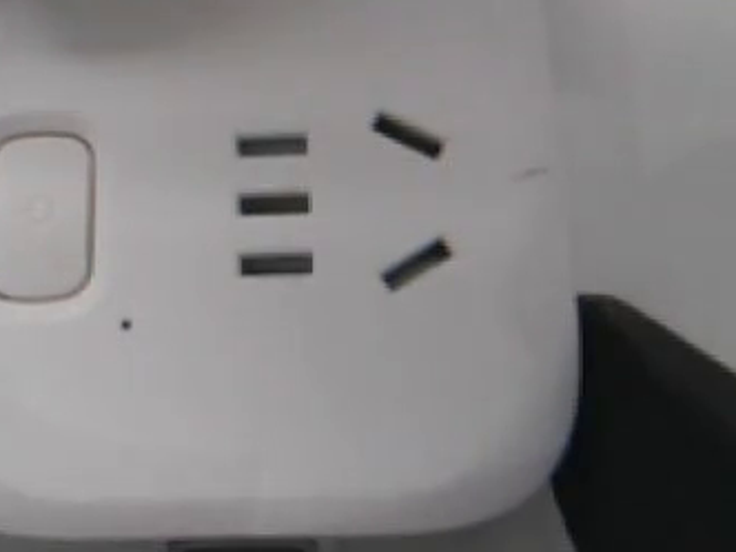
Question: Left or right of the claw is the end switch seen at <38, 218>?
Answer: left

